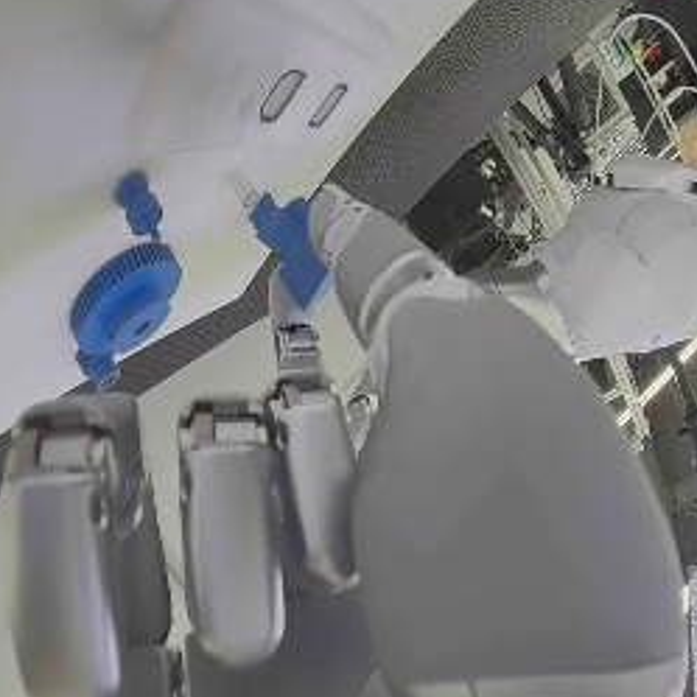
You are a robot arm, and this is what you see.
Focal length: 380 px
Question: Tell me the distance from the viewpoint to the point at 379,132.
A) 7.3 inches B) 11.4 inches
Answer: B

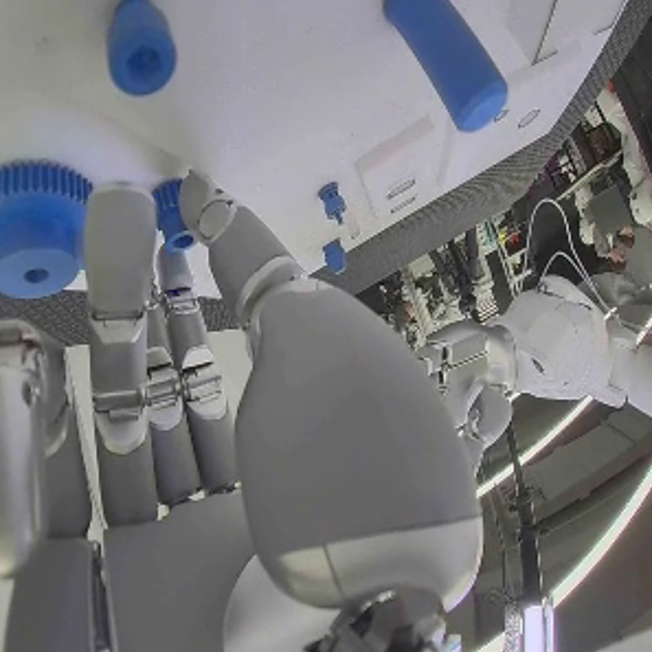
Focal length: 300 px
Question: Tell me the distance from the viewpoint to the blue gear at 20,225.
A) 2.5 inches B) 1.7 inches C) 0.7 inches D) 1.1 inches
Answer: A

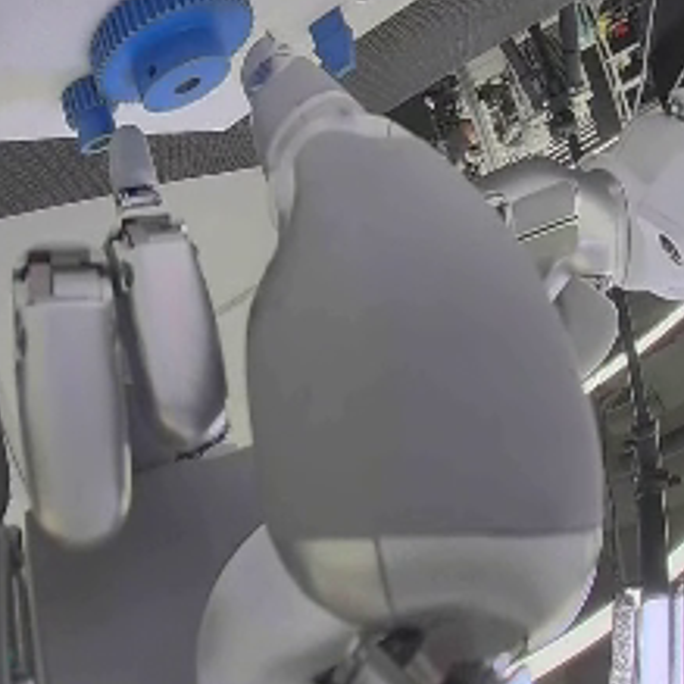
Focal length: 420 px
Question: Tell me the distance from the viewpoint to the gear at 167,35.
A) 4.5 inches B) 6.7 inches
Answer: A

